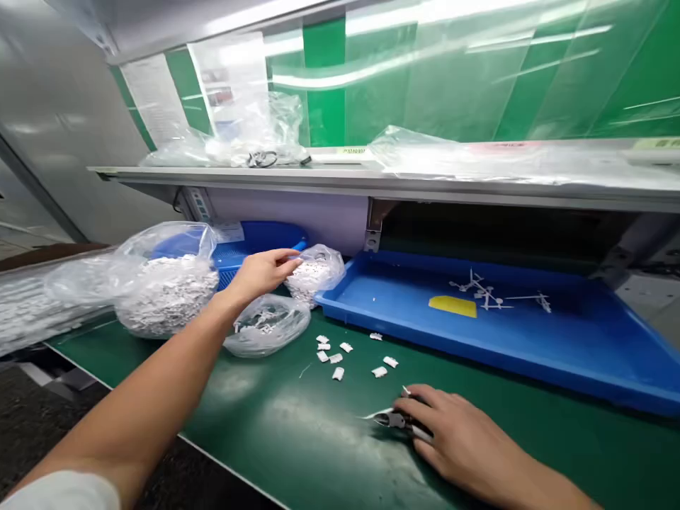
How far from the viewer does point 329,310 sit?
1.582 feet

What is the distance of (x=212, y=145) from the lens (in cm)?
50.9

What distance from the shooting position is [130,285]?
0.334 meters

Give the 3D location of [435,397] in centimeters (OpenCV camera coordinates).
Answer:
(12.3, 24.2, 29.5)

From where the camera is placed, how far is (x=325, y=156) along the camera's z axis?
1.826 ft

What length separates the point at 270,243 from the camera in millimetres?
743

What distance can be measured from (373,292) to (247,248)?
0.478 metres

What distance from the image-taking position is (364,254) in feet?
2.433

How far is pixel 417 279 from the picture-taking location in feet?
2.145

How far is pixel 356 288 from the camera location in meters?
0.601

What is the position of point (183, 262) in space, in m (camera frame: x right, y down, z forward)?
(-0.312, 0.019, 0.434)

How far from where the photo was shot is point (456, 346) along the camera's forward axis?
38.3cm

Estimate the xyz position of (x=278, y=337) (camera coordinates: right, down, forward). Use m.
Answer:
(-0.116, 0.203, 0.414)

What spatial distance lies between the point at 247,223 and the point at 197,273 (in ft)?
1.388

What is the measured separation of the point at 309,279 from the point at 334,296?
0.277 feet

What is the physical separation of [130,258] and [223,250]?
396mm
